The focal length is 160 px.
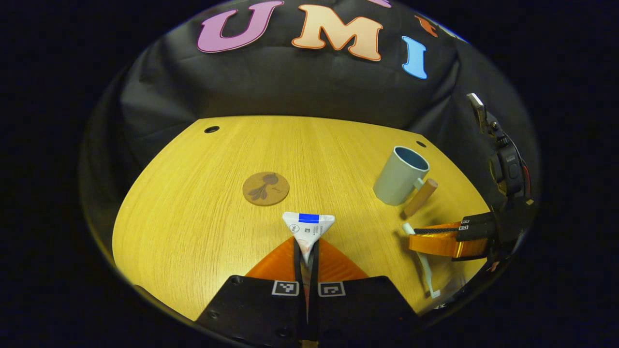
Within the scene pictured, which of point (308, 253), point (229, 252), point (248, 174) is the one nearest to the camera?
point (308, 253)

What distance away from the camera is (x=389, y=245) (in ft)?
0.65

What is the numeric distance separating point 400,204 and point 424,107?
0.67m

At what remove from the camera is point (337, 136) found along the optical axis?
0.47 m

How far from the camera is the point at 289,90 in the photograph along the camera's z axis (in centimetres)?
47.5

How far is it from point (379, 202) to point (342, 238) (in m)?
0.12

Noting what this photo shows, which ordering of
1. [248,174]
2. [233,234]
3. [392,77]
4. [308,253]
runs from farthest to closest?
[392,77], [248,174], [233,234], [308,253]

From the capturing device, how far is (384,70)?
415mm

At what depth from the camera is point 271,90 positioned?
0.46 metres

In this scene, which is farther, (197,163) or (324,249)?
(197,163)

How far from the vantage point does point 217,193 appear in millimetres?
243

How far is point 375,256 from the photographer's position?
0.589 ft

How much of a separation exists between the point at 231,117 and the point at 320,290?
650 millimetres

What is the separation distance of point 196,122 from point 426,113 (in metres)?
1.08

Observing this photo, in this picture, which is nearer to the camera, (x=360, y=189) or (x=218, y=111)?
(x=360, y=189)

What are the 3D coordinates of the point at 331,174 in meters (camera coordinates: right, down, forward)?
(0.046, -0.008, 0.324)

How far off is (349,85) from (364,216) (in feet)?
1.73

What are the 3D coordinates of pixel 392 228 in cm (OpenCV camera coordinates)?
(14.4, 10.0, 22.7)

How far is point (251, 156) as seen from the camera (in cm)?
34.2

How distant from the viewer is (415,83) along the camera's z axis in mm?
445

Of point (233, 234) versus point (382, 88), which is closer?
point (233, 234)

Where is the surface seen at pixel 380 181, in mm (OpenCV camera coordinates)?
(134, 8, 267)
